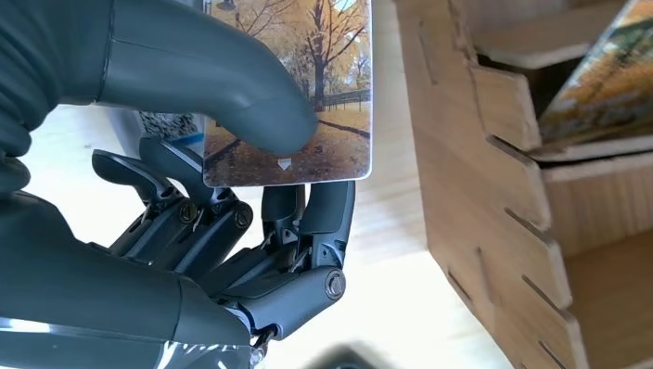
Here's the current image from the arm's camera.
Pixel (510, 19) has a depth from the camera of 18.7 cm.
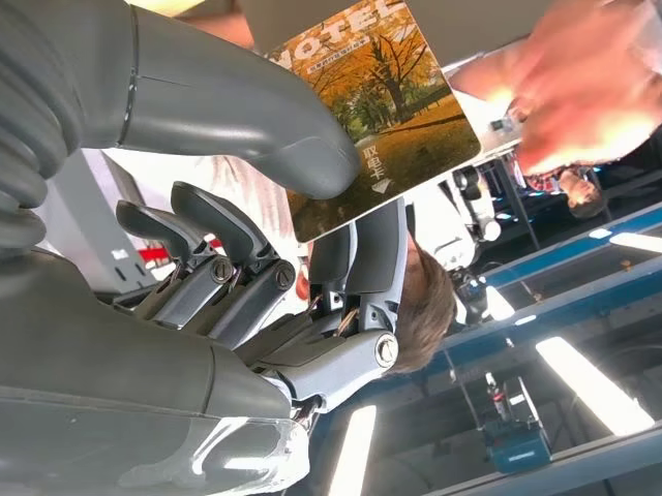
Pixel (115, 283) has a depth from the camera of 131.4 cm.
